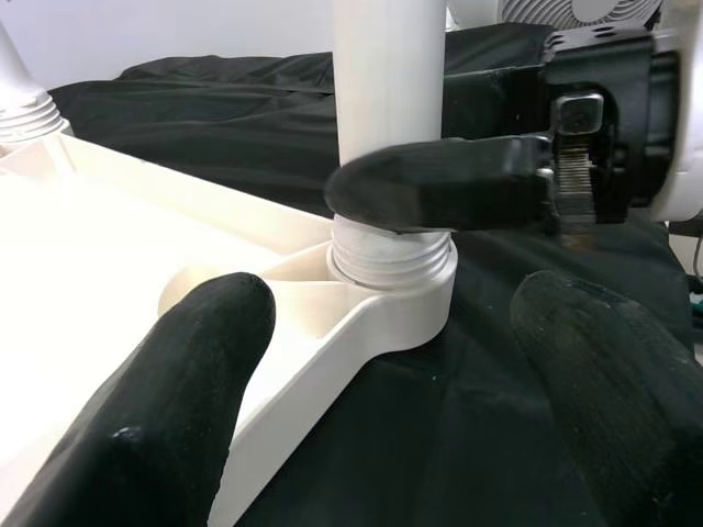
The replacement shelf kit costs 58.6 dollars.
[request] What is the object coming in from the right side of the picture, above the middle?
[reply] It is another robot gripper with black fingers.
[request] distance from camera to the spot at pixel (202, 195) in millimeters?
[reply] 250
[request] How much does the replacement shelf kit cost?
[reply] 58.6 dollars
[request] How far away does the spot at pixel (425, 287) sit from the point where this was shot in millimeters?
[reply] 174
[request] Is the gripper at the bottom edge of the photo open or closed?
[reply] The gripper is open, with its two dark fingers spread apart.
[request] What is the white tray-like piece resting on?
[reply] It is resting on a surface covered with black cloth.
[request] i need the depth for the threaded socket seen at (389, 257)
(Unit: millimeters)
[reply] 164
